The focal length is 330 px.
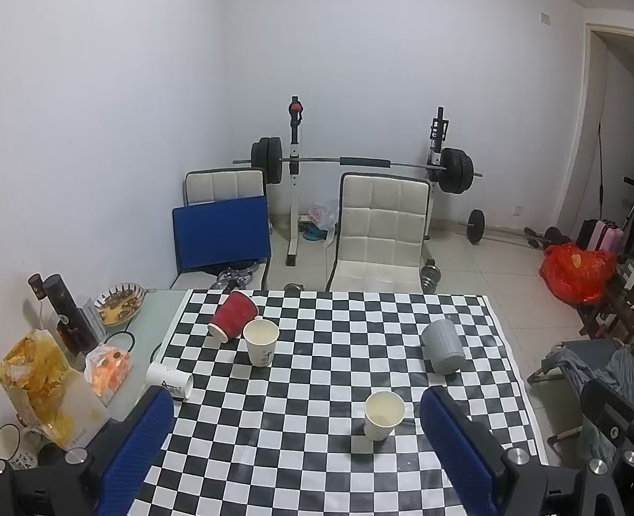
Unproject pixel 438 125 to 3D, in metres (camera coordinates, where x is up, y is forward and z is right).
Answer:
(0.957, 2.083, 0.868)

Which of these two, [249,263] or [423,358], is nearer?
[423,358]

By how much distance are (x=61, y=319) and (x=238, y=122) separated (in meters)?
2.065

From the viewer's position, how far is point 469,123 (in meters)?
2.277

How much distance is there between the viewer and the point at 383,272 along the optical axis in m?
1.549

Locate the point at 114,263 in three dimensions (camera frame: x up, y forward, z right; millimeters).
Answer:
(-2, 961, -692)

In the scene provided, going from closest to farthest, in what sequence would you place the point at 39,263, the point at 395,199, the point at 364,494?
the point at 364,494, the point at 39,263, the point at 395,199

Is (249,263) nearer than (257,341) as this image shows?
No

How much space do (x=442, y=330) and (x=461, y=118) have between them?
2.199 metres

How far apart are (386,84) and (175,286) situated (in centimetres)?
198.5

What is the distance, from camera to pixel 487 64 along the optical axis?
197.8 centimetres

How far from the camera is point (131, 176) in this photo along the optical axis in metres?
1.030

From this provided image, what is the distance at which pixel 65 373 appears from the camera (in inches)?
17.33

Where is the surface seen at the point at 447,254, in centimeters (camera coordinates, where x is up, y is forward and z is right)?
(4.9, 252.3, 106.6)

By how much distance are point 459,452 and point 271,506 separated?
0.536m

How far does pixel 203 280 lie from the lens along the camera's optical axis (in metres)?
1.481

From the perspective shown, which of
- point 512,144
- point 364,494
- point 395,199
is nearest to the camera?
point 364,494

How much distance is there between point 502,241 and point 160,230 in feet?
9.484

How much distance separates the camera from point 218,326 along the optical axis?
0.734 metres

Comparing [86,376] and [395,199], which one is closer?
[86,376]

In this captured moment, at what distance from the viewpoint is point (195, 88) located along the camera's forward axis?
154.9cm

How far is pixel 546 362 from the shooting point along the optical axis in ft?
4.263

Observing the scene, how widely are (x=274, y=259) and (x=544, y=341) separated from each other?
2.036 meters
